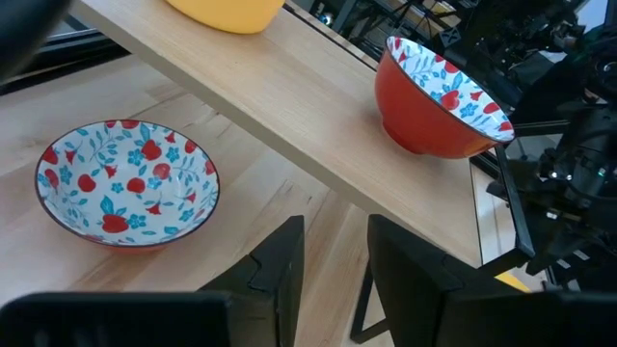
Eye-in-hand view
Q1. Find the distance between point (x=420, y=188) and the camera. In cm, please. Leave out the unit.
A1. 22.7

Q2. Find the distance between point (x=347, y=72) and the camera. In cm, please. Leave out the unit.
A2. 30.1

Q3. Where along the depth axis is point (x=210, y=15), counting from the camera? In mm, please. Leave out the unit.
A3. 220

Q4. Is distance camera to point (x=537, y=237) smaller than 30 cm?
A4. no

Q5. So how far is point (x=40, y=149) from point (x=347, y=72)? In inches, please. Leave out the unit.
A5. 11.1

